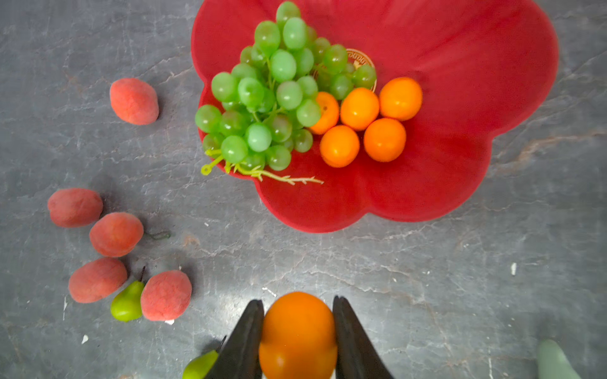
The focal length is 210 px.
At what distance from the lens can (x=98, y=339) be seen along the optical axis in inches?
9.60

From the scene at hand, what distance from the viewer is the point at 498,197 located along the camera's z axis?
6.87 inches

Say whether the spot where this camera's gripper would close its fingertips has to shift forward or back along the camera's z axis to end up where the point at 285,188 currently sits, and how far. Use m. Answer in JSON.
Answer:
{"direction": "forward", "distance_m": 0.076}

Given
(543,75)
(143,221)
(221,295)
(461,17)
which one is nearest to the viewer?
(543,75)

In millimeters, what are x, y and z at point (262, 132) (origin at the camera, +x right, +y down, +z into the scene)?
(-23, -35, 143)

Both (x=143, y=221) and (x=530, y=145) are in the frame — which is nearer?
(x=530, y=145)

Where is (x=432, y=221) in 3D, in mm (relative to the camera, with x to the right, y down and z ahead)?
(117, 27, 183)

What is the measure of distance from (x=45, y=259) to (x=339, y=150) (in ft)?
1.245

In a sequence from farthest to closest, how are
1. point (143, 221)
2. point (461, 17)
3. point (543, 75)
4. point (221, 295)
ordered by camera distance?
point (143, 221)
point (221, 295)
point (461, 17)
point (543, 75)

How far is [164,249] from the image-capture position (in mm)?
233

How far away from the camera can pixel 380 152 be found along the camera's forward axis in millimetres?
170

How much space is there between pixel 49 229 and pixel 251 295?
0.278 metres

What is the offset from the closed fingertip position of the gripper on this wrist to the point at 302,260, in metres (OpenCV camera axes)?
(0.007, 0.014, 0.109)

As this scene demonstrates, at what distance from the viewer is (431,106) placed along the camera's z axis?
17.2 centimetres

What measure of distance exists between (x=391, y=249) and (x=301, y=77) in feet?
0.506

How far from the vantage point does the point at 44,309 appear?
0.859 feet

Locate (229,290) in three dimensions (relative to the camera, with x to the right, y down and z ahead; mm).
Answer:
(-68, 97, 216)

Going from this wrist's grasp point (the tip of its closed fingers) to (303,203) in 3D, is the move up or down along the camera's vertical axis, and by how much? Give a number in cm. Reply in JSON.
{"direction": "up", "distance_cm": 3.9}

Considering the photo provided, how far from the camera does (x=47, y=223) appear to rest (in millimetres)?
269

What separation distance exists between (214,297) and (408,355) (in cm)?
18.5

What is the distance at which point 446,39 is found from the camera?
169 mm

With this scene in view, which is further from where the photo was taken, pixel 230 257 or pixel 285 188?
pixel 230 257

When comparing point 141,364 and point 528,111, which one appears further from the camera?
point 141,364

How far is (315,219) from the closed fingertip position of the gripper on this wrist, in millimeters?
69

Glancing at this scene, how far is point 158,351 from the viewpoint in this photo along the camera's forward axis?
0.746 feet

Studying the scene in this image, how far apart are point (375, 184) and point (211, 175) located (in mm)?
164

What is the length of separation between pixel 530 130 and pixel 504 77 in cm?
6.8
